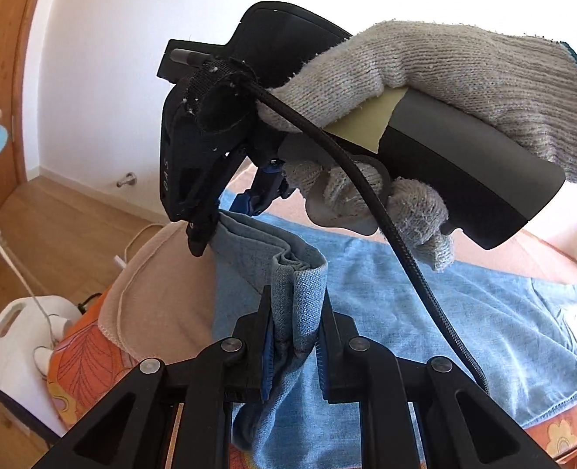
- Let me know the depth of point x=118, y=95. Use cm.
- 63.8 centimeters
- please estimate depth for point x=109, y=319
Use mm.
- 147 millimeters
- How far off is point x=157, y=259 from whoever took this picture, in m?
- 0.206 meters
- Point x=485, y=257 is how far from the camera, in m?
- 0.326 meters
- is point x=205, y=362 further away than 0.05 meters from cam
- yes
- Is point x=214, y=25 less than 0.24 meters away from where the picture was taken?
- no
